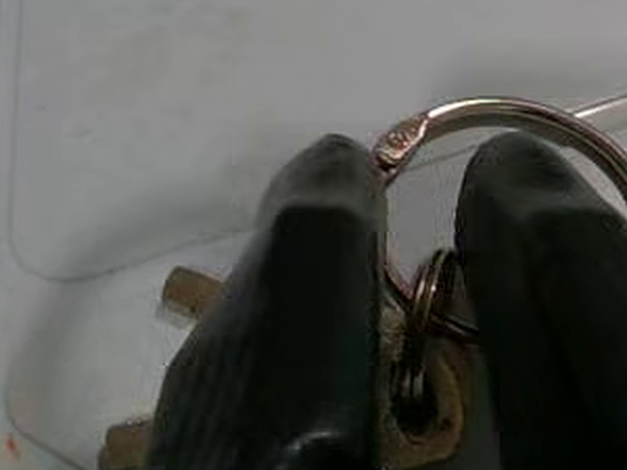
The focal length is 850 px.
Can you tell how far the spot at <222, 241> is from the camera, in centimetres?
11.7 cm.
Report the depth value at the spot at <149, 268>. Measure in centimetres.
11.6 cm.
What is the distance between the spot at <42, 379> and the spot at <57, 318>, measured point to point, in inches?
0.3 in.
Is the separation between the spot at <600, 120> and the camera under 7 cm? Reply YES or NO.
NO.
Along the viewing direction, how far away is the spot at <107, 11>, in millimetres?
144 mm.
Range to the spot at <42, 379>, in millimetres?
111 mm.
